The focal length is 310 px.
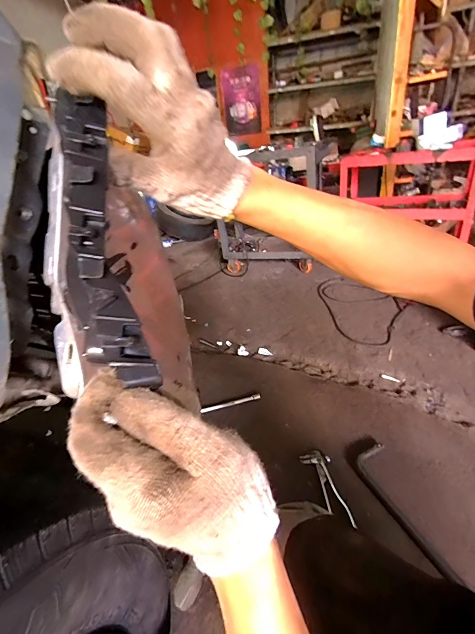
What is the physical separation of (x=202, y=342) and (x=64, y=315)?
65.56 inches

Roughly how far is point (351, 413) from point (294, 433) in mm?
232

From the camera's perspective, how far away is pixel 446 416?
3.873ft

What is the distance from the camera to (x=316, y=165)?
220.8 centimetres

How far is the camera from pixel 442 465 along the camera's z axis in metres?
0.909

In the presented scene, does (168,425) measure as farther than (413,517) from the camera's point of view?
No

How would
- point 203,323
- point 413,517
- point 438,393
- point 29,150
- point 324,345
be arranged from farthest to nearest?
point 203,323
point 324,345
point 438,393
point 413,517
point 29,150

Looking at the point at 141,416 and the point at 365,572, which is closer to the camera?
the point at 141,416

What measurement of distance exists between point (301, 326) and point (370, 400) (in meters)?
0.697

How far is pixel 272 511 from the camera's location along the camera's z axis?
0.188 m

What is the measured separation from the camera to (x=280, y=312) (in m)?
2.057

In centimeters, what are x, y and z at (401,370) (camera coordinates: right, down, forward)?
(75.2, 24.4, 143.1)

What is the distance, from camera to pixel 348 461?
3.159 ft

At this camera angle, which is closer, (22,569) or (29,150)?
(22,569)

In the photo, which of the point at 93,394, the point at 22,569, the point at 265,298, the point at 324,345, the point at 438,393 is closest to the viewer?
the point at 93,394

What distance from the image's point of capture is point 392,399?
4.109 feet

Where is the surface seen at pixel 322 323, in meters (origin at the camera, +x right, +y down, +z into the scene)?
(0.487, 0.038, 1.799)

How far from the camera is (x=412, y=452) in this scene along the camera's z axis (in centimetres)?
95.7

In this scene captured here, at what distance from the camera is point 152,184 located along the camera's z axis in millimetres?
248

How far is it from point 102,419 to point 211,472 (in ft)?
0.202

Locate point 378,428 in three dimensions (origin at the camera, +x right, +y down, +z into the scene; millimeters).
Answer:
(476, 378, 1058)

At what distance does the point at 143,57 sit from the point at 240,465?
0.881 ft

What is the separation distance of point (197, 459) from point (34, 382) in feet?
0.535
